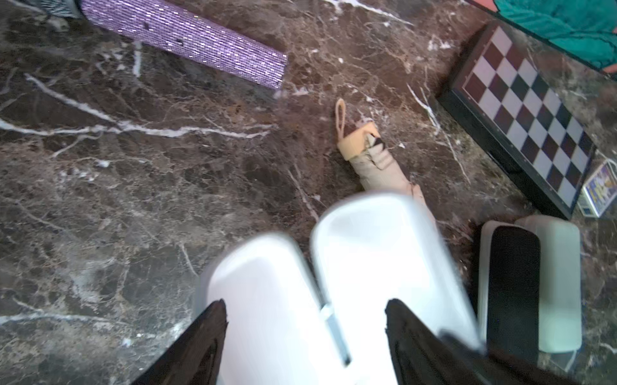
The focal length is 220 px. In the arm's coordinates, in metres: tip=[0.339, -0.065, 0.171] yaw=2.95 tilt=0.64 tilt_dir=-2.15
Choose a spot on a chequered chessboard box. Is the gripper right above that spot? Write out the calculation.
Chequered chessboard box: at (498, 97)
Spot straight below the gripper: (281, 276)
Error right in the image ≈ 0.330 m
Error up in the image ≈ 0.198 m
Image right, in the arm's axes = (cos(yaw), sin(yaw)) = (cos(2.95), sin(2.95)) = (-0.982, 0.190)
Image up, in the arm's axes = (-sin(yaw), cos(yaw)) = (-0.190, -0.982)
Move = error right * image right + error up * image up = 0.330 * (-0.982, 0.190) + 0.198 * (-0.190, -0.982) = (-0.362, -0.132) m
Goal = tip + move = (0.339, -0.065) + (-0.362, -0.132) = (-0.023, -0.197) m
Length of the move = sqrt((-0.362)^2 + (-0.132)^2) = 0.385 m
Lined up (within 0.02 m)? 0.385 >= 0.02, so no
